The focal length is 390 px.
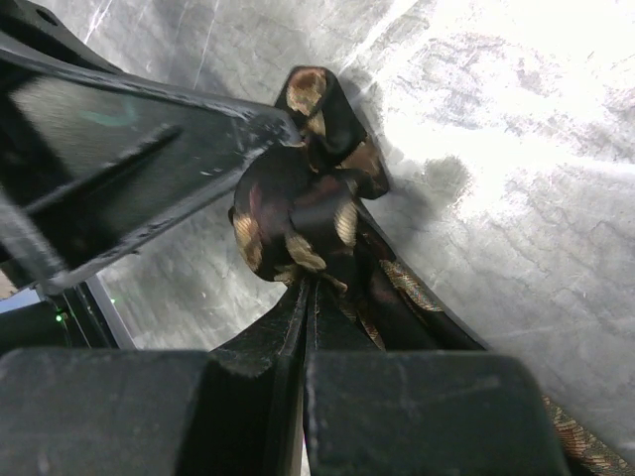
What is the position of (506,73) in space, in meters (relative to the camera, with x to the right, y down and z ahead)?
(0.049, -0.043, 0.104)

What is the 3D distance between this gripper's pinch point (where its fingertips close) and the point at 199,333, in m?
0.114

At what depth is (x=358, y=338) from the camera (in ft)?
0.284

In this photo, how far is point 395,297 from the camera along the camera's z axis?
0.425ft

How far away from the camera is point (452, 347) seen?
0.405 feet

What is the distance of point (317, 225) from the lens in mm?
111

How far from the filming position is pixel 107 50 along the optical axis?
0.231 m

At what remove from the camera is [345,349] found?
80 millimetres

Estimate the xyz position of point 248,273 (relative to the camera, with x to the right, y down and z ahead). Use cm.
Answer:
(-3.7, 1.8, 19.0)

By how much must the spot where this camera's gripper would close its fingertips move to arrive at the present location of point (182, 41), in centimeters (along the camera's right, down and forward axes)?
(-6.3, -11.2, 3.6)

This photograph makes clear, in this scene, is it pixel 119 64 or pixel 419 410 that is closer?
pixel 419 410

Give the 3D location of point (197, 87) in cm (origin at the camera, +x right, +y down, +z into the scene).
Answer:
(-6.1, -7.1, 18.5)

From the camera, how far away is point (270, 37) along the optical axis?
0.151 m

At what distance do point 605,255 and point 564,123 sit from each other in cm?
3.5

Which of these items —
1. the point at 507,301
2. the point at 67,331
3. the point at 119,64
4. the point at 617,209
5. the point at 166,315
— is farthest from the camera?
the point at 67,331

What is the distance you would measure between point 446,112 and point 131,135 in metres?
0.094

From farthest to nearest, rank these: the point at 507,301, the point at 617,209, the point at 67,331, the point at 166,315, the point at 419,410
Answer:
the point at 67,331
the point at 166,315
the point at 507,301
the point at 617,209
the point at 419,410

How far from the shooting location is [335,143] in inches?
4.77

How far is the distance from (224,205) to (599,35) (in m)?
0.155

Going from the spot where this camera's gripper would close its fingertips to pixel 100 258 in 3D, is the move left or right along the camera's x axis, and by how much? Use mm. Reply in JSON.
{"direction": "left", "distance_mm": 63}

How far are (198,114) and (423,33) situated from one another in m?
0.071

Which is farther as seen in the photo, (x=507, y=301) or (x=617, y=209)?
(x=507, y=301)

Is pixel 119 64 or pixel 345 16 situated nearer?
pixel 345 16

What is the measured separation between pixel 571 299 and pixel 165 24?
0.209 meters

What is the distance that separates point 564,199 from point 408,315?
57 millimetres

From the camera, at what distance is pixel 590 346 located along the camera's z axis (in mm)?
104

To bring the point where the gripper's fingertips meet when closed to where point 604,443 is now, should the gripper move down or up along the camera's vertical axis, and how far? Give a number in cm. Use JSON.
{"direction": "down", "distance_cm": 3.9}
